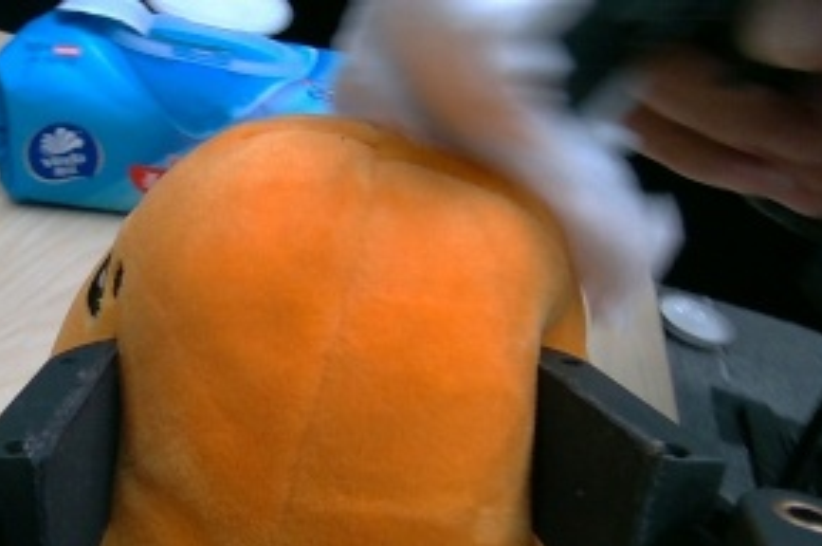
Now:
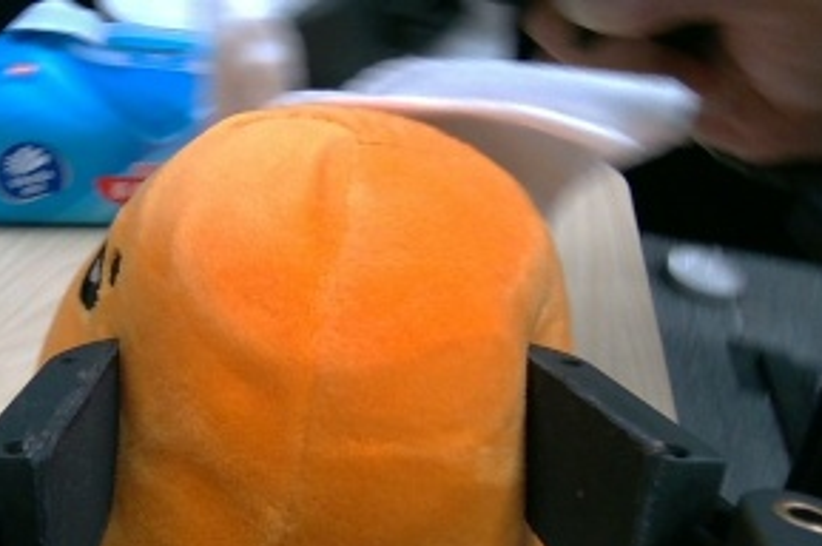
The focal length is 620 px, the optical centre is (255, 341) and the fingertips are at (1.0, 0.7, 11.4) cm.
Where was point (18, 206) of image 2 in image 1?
[48, 185]
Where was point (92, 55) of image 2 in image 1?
[136, 44]
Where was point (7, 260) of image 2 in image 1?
[32, 238]
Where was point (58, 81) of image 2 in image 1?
[101, 66]
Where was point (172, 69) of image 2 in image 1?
[214, 66]
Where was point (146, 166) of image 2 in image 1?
[180, 159]
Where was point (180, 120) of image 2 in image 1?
[220, 117]
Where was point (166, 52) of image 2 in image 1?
[207, 48]
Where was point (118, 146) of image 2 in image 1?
[154, 136]
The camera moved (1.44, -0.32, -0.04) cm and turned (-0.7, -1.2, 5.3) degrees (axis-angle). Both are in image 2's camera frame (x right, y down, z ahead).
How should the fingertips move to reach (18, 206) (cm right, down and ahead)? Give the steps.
Same point in image 1: (48, 185)
Lens distortion: small
Without the rotation = (48, 185) rotated by (0.7, 1.2, -5.3) degrees = (48, 197)
Parallax in x = 48 − 18 = 30 px
Pixels from centre = 48 − 255 = -207 px
Depth = (focal length × move right − pixels from centre × move ahead) ÷ parallax = (620 × 1.44 − (-207) × (-0.04)) ÷ 30 = (892.8 − 8.28) ÷ 30 = 884.52 ÷ 30 = 29.5 cm
Right of the camera = (x − centre x) × depth ÷ focal length = (18 − 255) × 29.5 ÷ 620 = -11.3 cm
Down from the camera = (y − centre y) × depth ÷ focal length = (206 − 341) × 29.5 ÷ 620 = -6.4 cm
From the fingertips = (right, down, depth) − fingertips = (-11.3, -6.4, 29.5) − (1.0, 0.7, 11.4) = (-12.3, -7.1, 18.1) cm
If I closed now, would that point be between the fingertips? no
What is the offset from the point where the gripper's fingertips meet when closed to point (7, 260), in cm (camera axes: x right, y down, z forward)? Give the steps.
Same point in image 1: (32, 238)
Lens distortion: small
Without the rotation = (32, 238) rotated by (0.7, 1.2, -5.3) degrees = (37, 251)
Parallax in x = 37 − 7 = 30 px
Pixels from centre = 37 − 255 = -218 px
Depth = (focal length × move right − pixels from centre × move ahead) ÷ parallax = (620 × 1.44 − (-218) × (-0.04)) ÷ 30 = (892.8 − 8.72) ÷ 30 = 884.08 ÷ 30 = 29.5 cm
Right of the camera = (x − centre x) × depth ÷ focal length = (7 − 255) × 29.5 ÷ 620 = -11.8 cm
Down from the camera = (y − centre y) × depth ÷ focal length = (260 − 341) × 29.5 ÷ 620 = -3.9 cm
From the fingertips = (right, down, depth) − fingertips = (-11.8, -3.9, 29.5) − (1.0, 0.7, 11.4) = (-12.8, -4.6, 18.1) cm
If I closed now, would that point be between the fingertips? no
